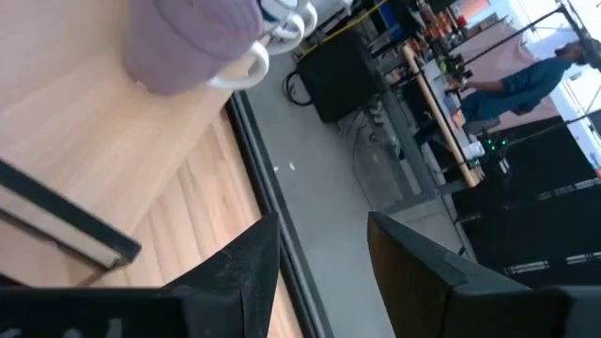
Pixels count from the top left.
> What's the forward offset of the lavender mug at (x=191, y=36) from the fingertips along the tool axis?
0.134 metres.
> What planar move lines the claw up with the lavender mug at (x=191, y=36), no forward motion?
0.086 metres left and 0.070 metres up.
